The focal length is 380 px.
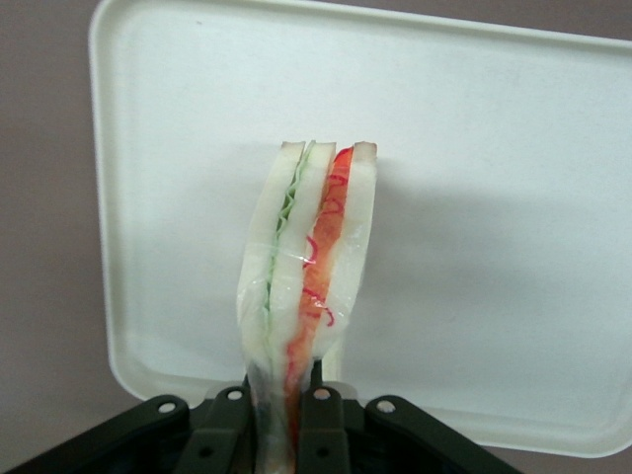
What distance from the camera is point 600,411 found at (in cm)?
27.4

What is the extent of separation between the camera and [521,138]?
0.22 m

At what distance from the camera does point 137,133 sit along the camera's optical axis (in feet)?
0.75

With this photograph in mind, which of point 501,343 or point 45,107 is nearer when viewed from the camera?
point 45,107

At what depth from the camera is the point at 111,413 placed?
29.7cm

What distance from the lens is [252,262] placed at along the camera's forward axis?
0.479 ft

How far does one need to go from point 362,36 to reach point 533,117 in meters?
0.11

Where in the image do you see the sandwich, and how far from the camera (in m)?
[307,286], 0.140 m

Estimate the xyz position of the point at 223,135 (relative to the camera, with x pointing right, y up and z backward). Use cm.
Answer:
(-5.6, 6.3, -22.7)

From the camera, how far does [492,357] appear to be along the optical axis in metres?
0.27

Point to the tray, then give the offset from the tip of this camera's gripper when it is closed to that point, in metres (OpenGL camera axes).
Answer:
(513, 197), offset (0.130, 0.079, -0.067)

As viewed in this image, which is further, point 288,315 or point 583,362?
point 583,362

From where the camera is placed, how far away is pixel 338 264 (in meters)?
0.14

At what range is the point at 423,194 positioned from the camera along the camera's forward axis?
0.759 feet

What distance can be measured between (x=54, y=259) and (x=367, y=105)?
0.23 m

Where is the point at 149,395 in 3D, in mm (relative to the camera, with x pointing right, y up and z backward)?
(-125, -113, -281)

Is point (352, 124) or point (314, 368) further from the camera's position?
point (352, 124)

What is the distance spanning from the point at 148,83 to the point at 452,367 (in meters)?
0.27

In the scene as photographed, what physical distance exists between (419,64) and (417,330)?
0.546ft
